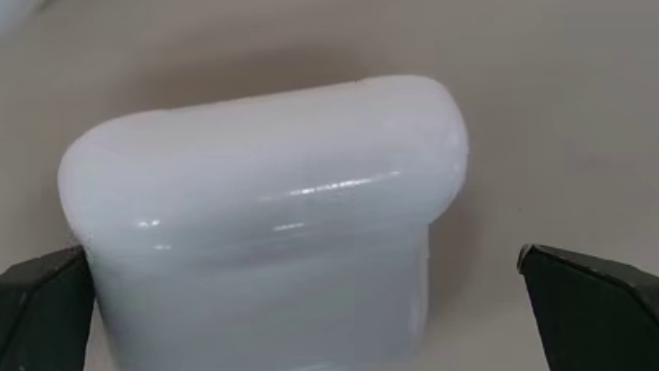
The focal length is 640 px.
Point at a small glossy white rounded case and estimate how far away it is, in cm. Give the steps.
Location: (252, 231)
Edge pixels: (93, 273), (428, 223)
Apparent span = √((428 - 93)² + (273 - 223)²) = 339 px
Real span ≈ 4.5 cm
Distance from the camera = focal length × real span / apparent span = 640 × 4.5 / 339 = 8.5 cm
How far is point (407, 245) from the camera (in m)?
0.086
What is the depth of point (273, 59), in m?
0.086
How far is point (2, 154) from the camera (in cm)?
8.5
